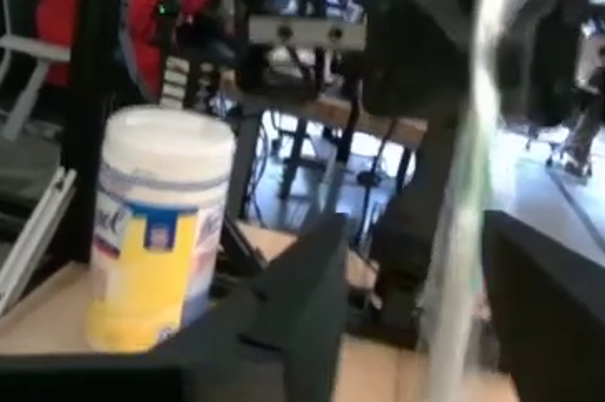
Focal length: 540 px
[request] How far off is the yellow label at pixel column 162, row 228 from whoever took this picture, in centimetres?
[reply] 43.0 centimeters
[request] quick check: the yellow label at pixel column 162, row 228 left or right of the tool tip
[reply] left
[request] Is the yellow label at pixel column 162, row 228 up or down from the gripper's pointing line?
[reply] down
